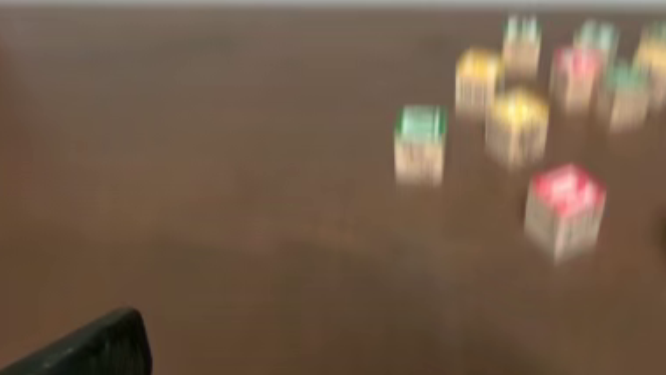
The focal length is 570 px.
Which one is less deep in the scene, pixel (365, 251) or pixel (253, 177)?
pixel (365, 251)
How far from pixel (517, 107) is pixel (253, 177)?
17.7 centimetres
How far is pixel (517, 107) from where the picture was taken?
35.4 centimetres
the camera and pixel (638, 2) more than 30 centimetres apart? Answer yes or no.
yes
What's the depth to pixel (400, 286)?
29.5 centimetres
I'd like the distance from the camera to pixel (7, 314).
31.5 centimetres
